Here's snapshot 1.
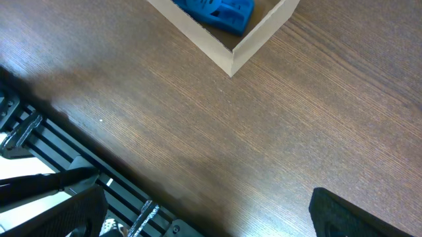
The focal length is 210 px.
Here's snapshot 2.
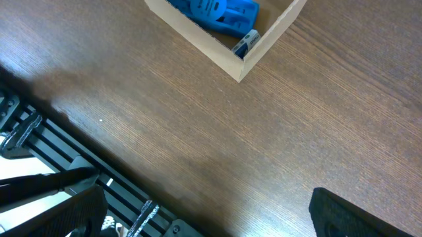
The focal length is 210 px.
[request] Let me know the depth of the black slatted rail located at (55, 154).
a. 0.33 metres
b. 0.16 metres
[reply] a.
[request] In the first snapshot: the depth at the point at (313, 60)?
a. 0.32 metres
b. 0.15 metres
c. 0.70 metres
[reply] a.
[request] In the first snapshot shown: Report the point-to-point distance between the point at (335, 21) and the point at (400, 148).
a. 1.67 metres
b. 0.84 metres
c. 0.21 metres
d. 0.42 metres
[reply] c.
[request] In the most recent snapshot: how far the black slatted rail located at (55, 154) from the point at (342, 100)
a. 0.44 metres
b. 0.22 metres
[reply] a.
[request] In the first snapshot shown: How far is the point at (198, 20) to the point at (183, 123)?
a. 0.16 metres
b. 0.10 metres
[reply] a.
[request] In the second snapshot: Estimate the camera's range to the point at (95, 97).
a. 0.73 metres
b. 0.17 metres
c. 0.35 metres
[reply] c.
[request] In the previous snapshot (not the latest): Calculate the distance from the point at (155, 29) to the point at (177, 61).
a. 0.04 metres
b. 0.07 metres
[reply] b.
